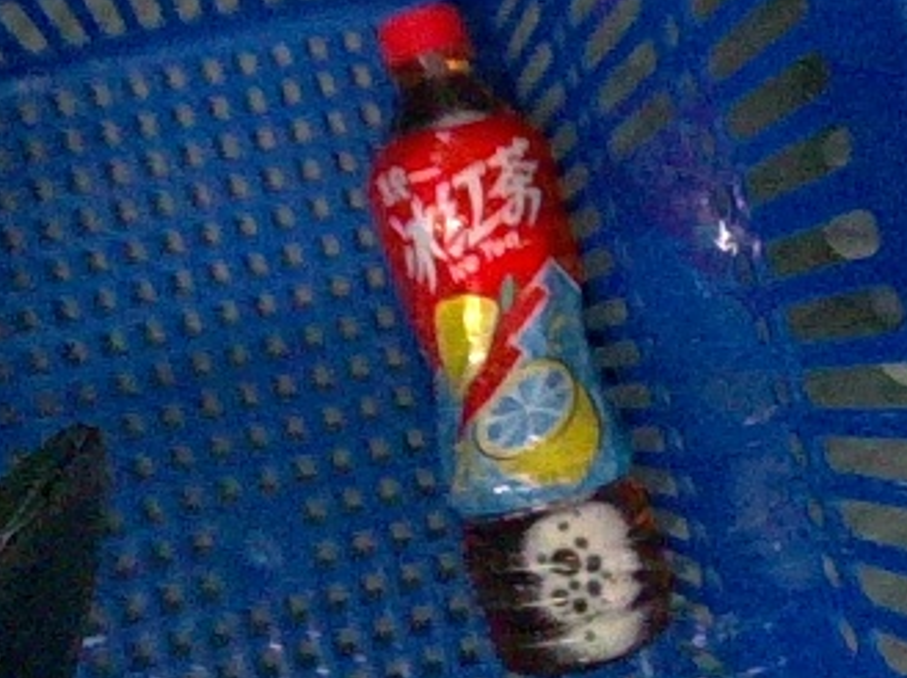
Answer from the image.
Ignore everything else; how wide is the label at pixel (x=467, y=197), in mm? That'd be about 55 millimeters.
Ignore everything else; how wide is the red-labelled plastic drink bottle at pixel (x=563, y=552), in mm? That'd be about 51 millimeters.
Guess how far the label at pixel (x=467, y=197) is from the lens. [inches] Close to 13.7 inches.
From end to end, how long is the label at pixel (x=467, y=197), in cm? It's 12.3 centimeters long.
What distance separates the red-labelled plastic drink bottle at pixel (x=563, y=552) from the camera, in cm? Somewhere near 33.8 centimeters.
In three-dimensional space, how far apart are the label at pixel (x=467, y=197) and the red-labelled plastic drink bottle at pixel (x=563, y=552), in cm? The distance is about 11.4 centimeters.
